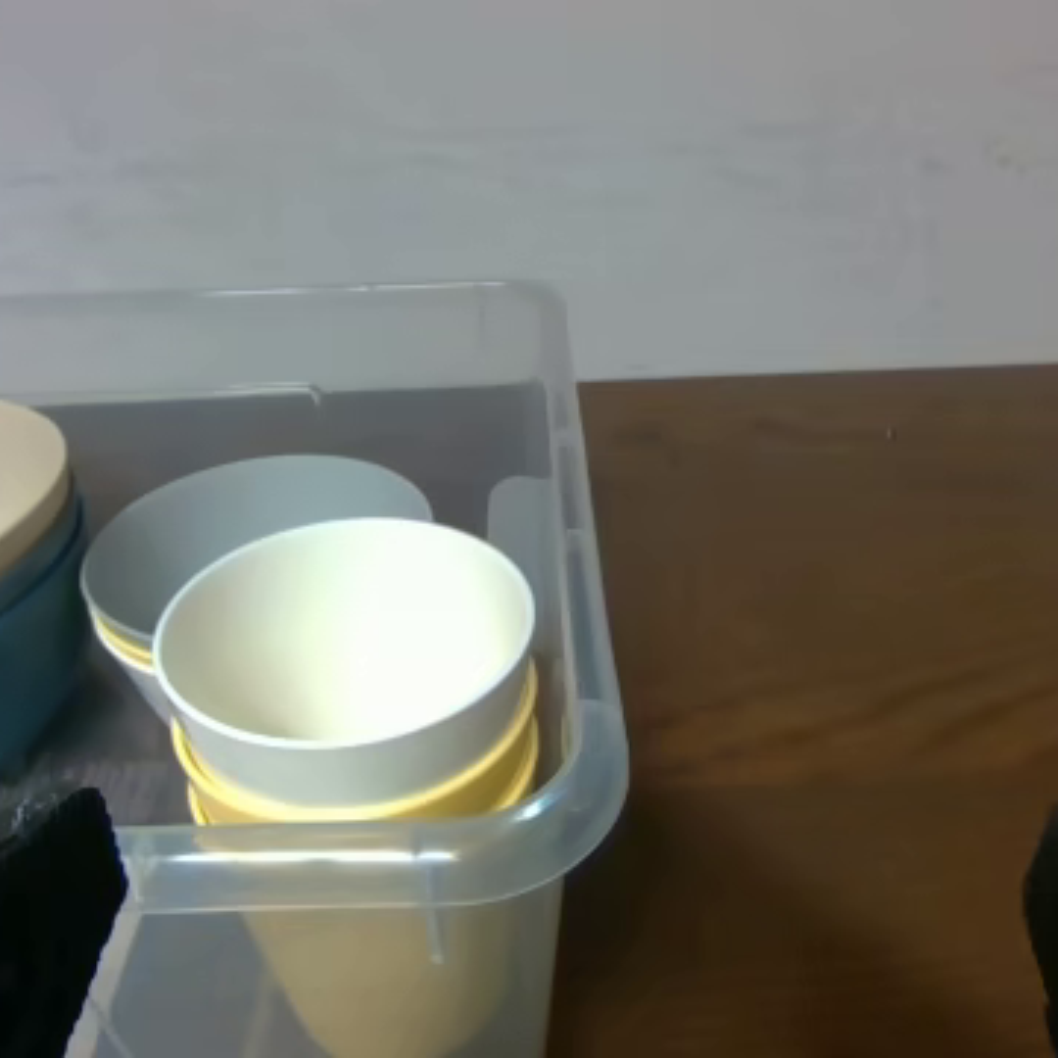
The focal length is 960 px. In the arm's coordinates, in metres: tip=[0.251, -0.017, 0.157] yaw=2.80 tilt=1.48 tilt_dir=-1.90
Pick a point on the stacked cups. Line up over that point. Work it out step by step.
Stacked cups: pixel (351, 683)
Where the gripper would land: below the picture
Gap right in the picture ~ -0.054 m
Gap up in the picture ~ 0.111 m
Picture right, in the arm's axes = (cos(yaw), sin(yaw)) = (cos(2.80), sin(2.80)) = (-0.942, 0.335)
Picture up, in the arm's axes = (-sin(yaw), cos(yaw)) = (-0.335, -0.942)
Move = gap right * picture right + gap up * picture up = -0.054 * (-0.942, 0.335) + 0.111 * (-0.335, -0.942) = (0.014, -0.123) m
Target = tip + move = (0.251, -0.017) + (0.014, -0.123) = (0.265, -0.140) m
Distance to move = sqrt(0.014**2 + (-0.123)**2) = 0.124 m
Lined up already (within 0.02 m)? 0.124 >= 0.02, so no
